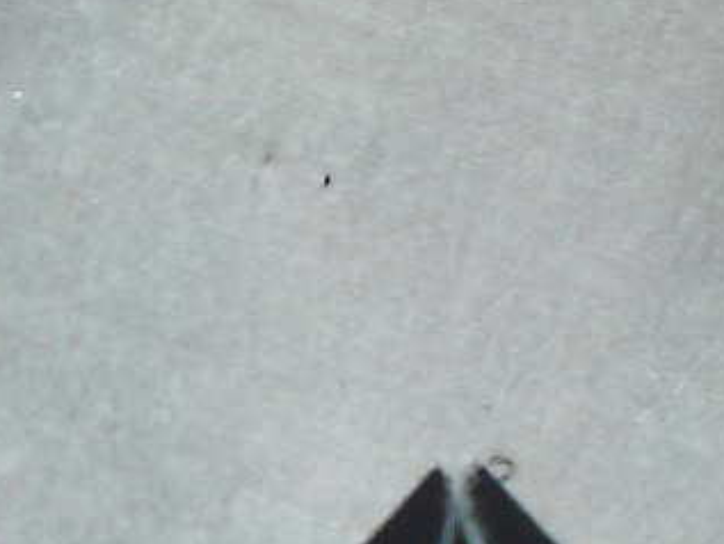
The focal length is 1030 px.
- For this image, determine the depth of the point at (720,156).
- 36.1 centimeters or so.
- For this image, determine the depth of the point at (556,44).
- 37.5 centimeters or so.
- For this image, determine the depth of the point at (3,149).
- 41.1 centimeters or so.
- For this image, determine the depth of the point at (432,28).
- 38.4 centimeters or so.
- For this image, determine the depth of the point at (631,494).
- 36.0 centimeters or so.
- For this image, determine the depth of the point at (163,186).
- 39.9 centimeters or so.
